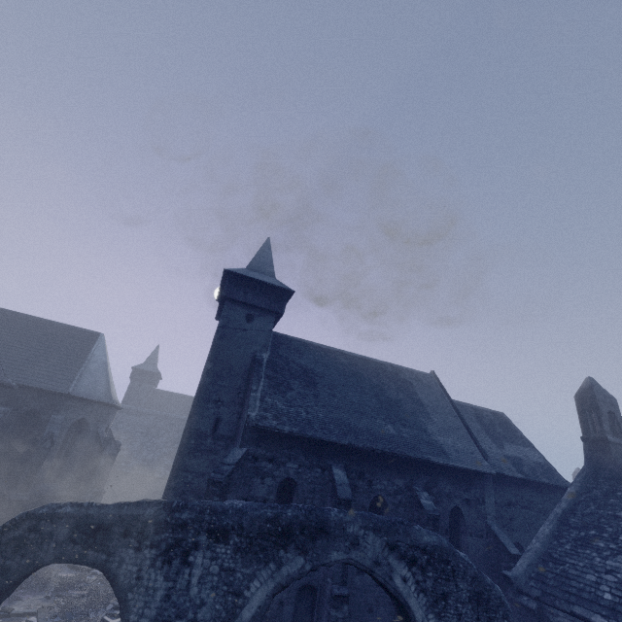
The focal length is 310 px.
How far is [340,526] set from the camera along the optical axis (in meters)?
9.24

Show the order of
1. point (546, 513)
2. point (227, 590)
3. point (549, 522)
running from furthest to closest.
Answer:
point (546, 513), point (549, 522), point (227, 590)

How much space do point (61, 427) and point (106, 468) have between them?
5.40 m

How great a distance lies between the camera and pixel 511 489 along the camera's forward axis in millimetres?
17047

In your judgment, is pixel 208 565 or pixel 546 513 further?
pixel 546 513

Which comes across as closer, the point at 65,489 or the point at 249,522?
the point at 249,522

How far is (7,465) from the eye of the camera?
16781 millimetres

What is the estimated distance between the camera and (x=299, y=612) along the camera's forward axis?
11.6m

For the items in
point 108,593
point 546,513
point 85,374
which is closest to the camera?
point 108,593

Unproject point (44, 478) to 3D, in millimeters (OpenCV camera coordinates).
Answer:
(-14945, 9391, 17422)

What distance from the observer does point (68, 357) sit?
67.1 ft

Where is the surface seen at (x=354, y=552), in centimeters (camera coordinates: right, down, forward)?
(126, 705, 908)

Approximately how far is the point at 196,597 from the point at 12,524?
4.79 m

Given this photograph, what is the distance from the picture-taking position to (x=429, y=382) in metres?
21.8

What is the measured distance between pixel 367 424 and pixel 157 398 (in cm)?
4291

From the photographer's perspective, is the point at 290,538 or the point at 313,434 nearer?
the point at 290,538

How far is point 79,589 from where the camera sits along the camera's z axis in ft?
39.7

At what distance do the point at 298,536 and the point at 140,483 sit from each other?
91.1 feet

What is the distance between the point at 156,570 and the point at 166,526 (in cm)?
92

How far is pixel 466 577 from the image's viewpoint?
9562 millimetres

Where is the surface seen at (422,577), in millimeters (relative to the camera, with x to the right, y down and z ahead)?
(3310, 7935, 9250)

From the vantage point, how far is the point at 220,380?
16.1 meters

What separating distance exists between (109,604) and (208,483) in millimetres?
5997
